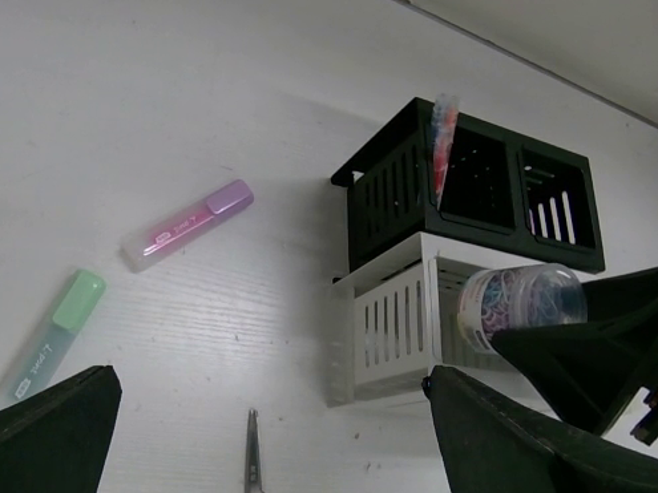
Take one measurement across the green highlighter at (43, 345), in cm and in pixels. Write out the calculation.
Actual size ≈ 2.5 cm
Edges: (30, 337), (63, 358)
Size in pixels = sqrt((63 - 30)^2 + (358 - 337)^2) = 39 px
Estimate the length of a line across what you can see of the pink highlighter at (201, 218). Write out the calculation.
Actual size ≈ 11.3 cm
Edges: (128, 257), (250, 193)
Size in pixels = sqrt((250 - 128)^2 + (257 - 193)^2) = 138 px
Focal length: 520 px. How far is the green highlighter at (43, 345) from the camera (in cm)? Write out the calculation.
Depth = focal length * actual size / size in pixels = 520 * 2.5 / 39 = 33.3 cm
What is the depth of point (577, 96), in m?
0.706
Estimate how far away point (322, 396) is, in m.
0.431
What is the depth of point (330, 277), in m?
0.462
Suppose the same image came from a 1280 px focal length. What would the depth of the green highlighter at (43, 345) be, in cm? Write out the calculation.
Depth = focal length * actual size / size in pixels = 1280 * 2.5 / 39 = 82.1 cm
